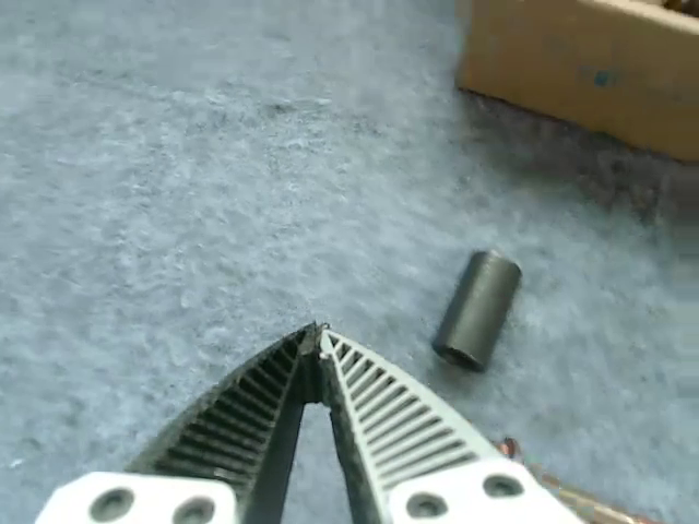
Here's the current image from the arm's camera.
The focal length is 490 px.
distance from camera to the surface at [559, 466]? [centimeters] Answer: Roughly 14.9 cm from the viewpoint.
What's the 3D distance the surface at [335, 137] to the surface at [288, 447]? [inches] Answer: approx 4.7 in
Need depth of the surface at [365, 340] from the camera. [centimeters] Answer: The surface at [365, 340] sits about 16.1 cm away.
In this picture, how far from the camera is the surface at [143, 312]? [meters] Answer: About 0.164 m from the camera.
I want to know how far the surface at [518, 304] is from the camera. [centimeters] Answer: The camera is 16.4 cm from the surface at [518, 304].
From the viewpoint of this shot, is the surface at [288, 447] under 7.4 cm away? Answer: no
